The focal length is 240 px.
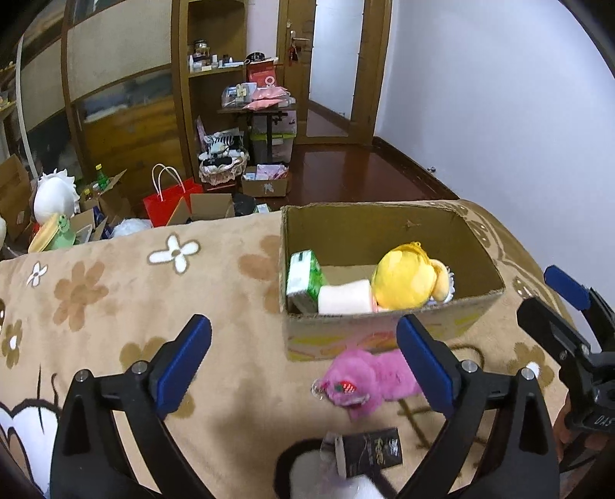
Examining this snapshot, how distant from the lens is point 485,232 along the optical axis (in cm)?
43.6

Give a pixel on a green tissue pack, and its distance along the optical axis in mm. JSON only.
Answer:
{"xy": [304, 278], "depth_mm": 234}

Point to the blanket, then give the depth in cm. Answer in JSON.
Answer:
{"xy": [115, 307], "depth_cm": 26.8}

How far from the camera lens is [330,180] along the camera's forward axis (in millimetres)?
1514

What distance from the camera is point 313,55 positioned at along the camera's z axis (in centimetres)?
137.7

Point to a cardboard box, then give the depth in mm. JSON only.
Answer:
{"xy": [384, 227], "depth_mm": 299}

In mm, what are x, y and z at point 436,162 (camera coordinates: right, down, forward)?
(935, -625, 1411)

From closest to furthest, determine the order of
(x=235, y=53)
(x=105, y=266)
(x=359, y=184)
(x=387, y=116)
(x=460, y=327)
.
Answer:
(x=460, y=327) < (x=105, y=266) < (x=235, y=53) < (x=359, y=184) < (x=387, y=116)

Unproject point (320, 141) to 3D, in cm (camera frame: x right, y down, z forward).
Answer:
(14.3, -96.4, 192.9)

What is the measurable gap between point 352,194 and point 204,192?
0.865 m

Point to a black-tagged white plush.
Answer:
[346, 468]

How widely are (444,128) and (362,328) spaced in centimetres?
163.6

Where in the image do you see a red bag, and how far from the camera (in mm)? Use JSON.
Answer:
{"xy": [171, 198], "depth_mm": 741}

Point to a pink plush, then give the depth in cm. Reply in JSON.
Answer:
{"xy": [369, 378], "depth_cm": 19.7}

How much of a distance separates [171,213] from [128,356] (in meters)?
0.644

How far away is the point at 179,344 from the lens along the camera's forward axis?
3.15 inches

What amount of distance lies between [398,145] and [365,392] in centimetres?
201.3

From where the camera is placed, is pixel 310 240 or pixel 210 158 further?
pixel 210 158

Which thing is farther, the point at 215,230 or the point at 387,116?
the point at 387,116

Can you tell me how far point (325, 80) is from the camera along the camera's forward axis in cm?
155.7

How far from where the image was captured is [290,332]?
0.190 metres

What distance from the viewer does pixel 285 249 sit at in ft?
0.834

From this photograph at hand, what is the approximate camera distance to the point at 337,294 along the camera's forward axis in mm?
217
